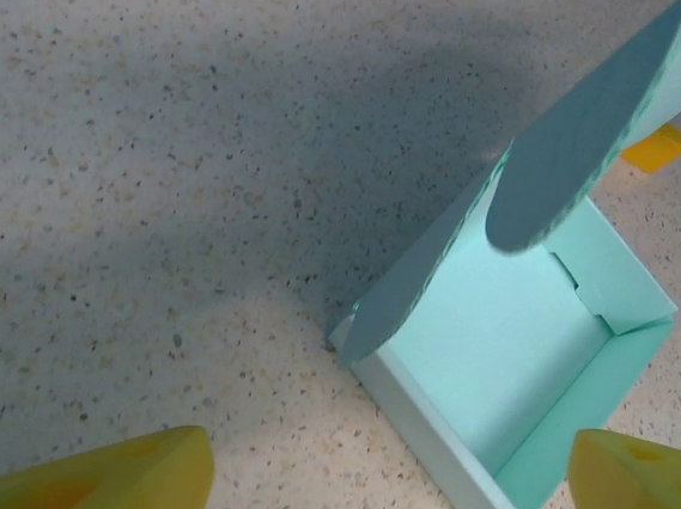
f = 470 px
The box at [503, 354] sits 16.4 centimeters from the gripper's fingertips.
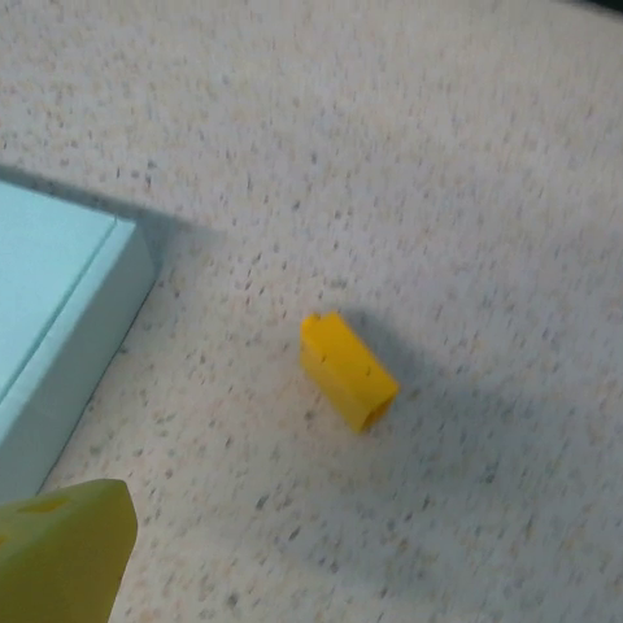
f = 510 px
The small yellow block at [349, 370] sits 8.6 centimeters from the gripper's fingertips.
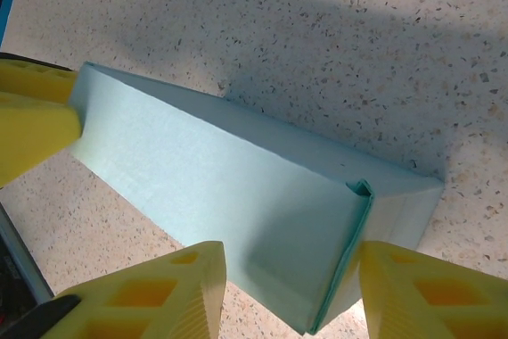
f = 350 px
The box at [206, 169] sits 3.9 centimeters from the gripper's fingertips.
